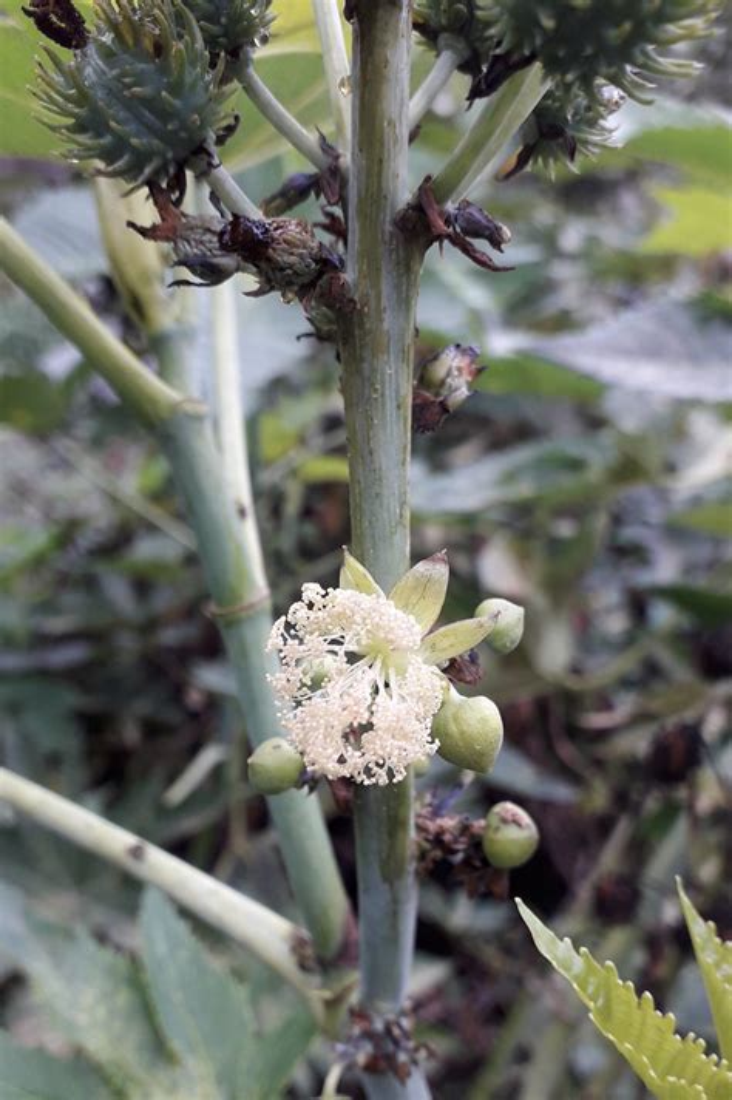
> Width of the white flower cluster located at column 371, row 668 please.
Approx. 0.8 in.
